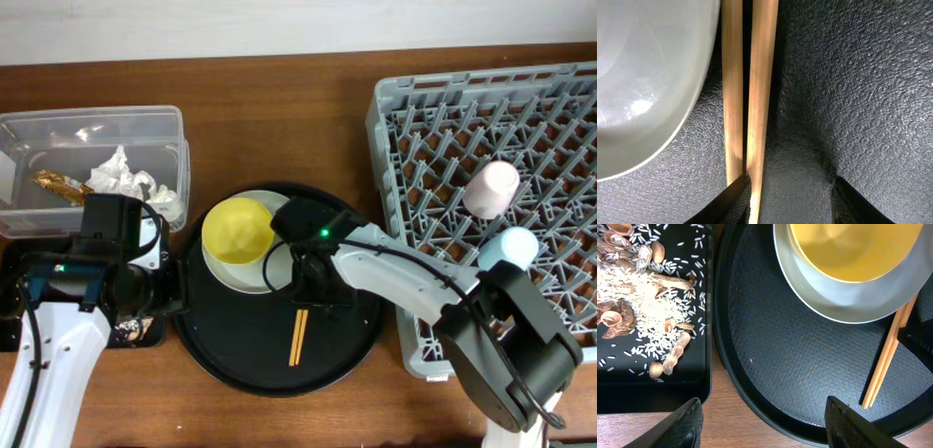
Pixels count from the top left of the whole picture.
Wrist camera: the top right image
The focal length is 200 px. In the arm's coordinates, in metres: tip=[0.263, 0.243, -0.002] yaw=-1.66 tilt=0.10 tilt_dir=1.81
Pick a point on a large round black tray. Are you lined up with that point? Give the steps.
Large round black tray: at (879, 93)
Spot straight below the gripper: (791, 174)
Error right in the image: about 0.033 m
Error up in the image: about 0.045 m
Image right, in the arm's axes = (cos(yaw), sin(yaw)) = (cos(-1.66), sin(-1.66)) = (-0.089, -0.996)
Image up, in the arm's axes = (-sin(yaw), cos(yaw)) = (0.996, -0.089)
Move = error right * image right + error up * image up = 0.033 * (-0.089, -0.996) + 0.045 * (0.996, -0.089) = (0.042, -0.037) m
New position = tip + move = (0.263, 0.243) + (0.042, -0.037) = (0.305, 0.206) m
Length of the move = sqrt(0.042^2 + (-0.037)^2) = 0.056 m
Lined up (within 0.02 m)? 0.056 >= 0.02, so no
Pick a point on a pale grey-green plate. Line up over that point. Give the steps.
Pale grey-green plate: at (648, 81)
Spot straight below the gripper: (791, 174)
Error right in the image: about -0.058 m
Error up in the image: about 0.048 m
Image right, in the arm's axes = (cos(yaw), sin(yaw)) = (cos(-1.66), sin(-1.66)) = (-0.089, -0.996)
Image up, in the arm's axes = (-sin(yaw), cos(yaw)) = (0.996, -0.089)
Move = error right * image right + error up * image up = -0.058 * (-0.089, -0.996) + 0.048 * (0.996, -0.089) = (0.053, 0.053) m
New position = tip + move = (0.263, 0.243) + (0.053, 0.053) = (0.316, 0.296) m
Length of the move = sqrt(0.053^2 + 0.053^2) = 0.075 m
Lined up to begin with (within 0.02 m)? 0.075 >= 0.02, so no
